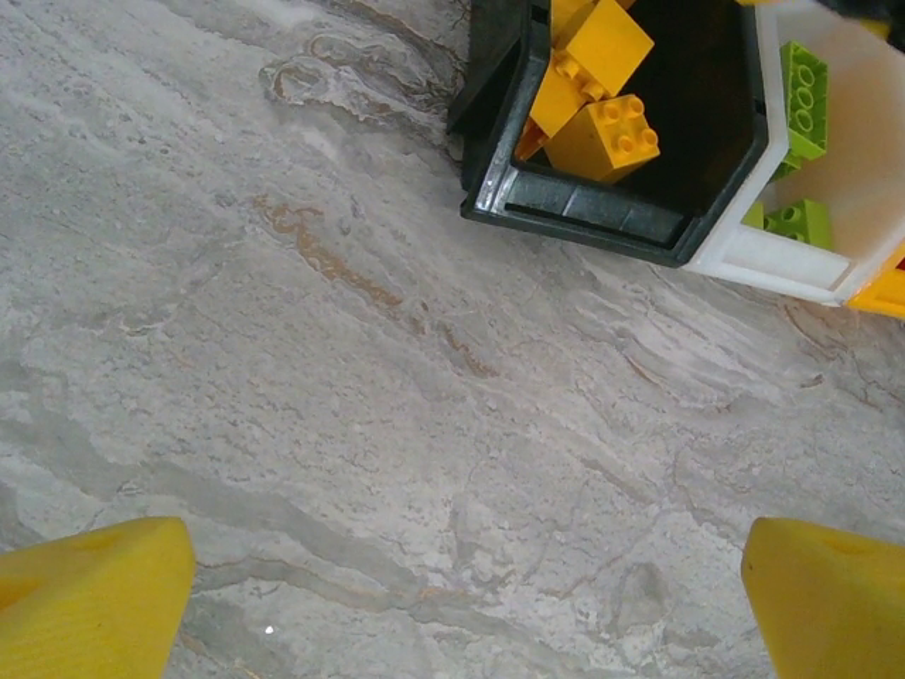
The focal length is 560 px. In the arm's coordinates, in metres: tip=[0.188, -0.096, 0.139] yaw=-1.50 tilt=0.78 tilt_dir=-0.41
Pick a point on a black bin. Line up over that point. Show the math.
Black bin: pixel (594, 227)
Going straight down, the gripper lands at: (323, 504)
Error right in the picture ≈ 0.108 m
Error up in the picture ≈ 0.120 m
Picture right, in the arm's axes = (cos(yaw), sin(yaw)) = (cos(-1.50), sin(-1.50)) = (0.071, -0.997)
Picture up, in the arm's axes = (-sin(yaw), cos(yaw)) = (0.997, 0.071)
Move = error right × picture right + error up × picture up = 0.108 × (0.071, -0.997) + 0.120 × (0.997, 0.071) = (0.127, -0.099) m
Goal = tip + move = (0.188, -0.096) + (0.127, -0.099) = (0.315, -0.195) m
Distance to move = √(0.127² + (-0.099)²) = 0.161 m
Lined up before moving (within 0.02 m)? 0.161 ≥ 0.02, so no
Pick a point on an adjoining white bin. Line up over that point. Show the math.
Adjoining white bin: pixel (793, 265)
Going straight down, the gripper lands at: (323, 504)
Error right in the picture ≈ 0.232 m
Error up in the picture ≈ 0.119 m
Picture right, in the arm's axes = (cos(yaw), sin(yaw)) = (cos(-1.50), sin(-1.50)) = (0.071, -0.997)
Picture up, in the arm's axes = (-sin(yaw), cos(yaw)) = (0.997, 0.071)
Move = error right × picture right + error up × picture up = 0.232 × (0.071, -0.997) + 0.119 × (0.997, 0.071) = (0.135, -0.223) m
Goal = tip + move = (0.188, -0.096) + (0.135, -0.223) = (0.323, -0.319) m
Distance to move = √(0.135² + (-0.223)²) = 0.261 m
Lined up before moving (within 0.02 m)? 0.261 ≥ 0.02, so no
